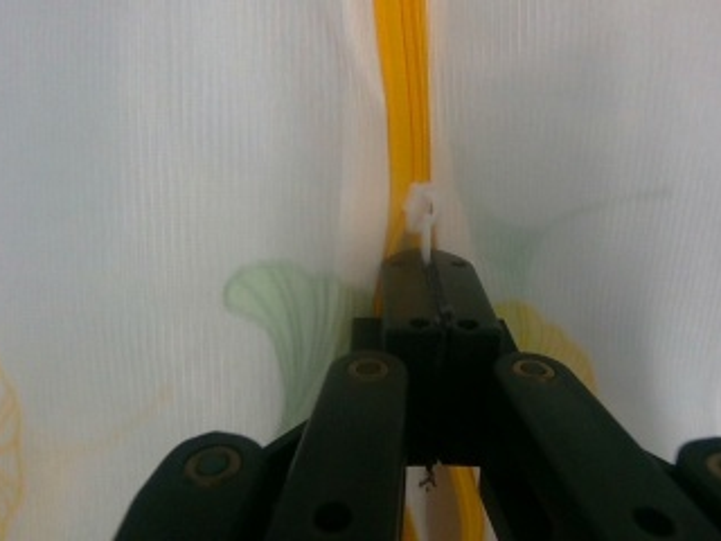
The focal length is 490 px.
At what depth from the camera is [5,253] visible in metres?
0.12

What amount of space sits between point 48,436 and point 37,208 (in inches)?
2.37

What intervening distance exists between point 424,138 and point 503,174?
0.03 m

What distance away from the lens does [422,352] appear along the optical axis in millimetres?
77

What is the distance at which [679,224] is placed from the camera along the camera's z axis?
0.12 meters

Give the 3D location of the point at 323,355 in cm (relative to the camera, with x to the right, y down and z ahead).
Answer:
(-0.8, 1.8, 10.5)

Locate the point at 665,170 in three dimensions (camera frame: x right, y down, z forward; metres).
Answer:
(0.076, -0.025, 0.120)

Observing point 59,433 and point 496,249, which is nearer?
point 496,249

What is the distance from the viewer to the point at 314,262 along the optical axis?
10.0 cm

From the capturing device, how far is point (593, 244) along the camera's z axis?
0.12m

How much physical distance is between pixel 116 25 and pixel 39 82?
0.02 meters

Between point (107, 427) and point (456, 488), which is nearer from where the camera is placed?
point (456, 488)

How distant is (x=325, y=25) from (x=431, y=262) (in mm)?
51

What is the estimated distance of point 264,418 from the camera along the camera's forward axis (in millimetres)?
108

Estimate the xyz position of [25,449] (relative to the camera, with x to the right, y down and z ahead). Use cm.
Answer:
(-8.9, 4.8, 13.1)

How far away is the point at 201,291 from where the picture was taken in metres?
0.10

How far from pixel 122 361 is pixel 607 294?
0.12 meters

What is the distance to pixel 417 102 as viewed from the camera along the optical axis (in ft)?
0.31

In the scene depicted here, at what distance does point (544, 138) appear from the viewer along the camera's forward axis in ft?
0.40

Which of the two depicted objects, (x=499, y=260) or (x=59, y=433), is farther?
(x=59, y=433)

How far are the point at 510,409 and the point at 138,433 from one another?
0.08m
